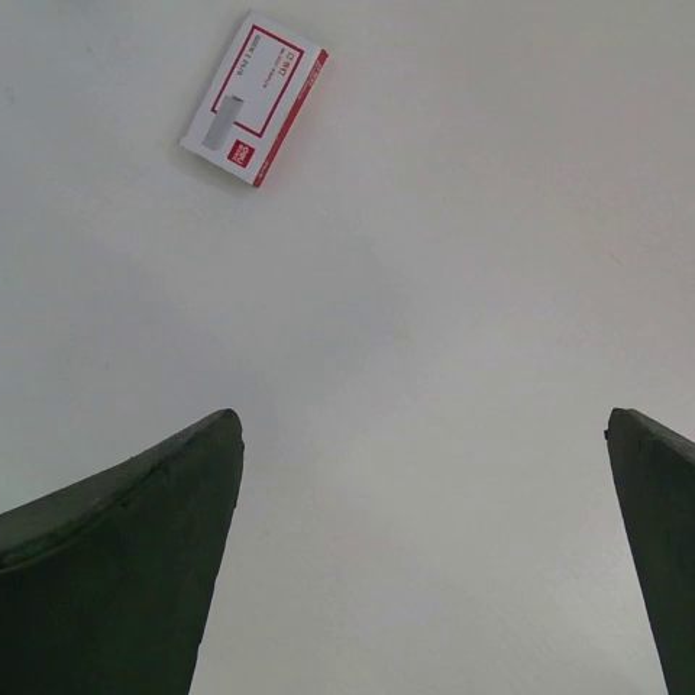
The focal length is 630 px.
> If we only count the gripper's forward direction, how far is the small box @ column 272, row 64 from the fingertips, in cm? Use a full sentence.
In the pointing direction, the distance still to close between the jaws and the small box @ column 272, row 64 is 19.2 cm.
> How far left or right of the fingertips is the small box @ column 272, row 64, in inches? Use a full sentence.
The lateral move that lines the hand up with the small box @ column 272, row 64 is 2.7 in to the left.
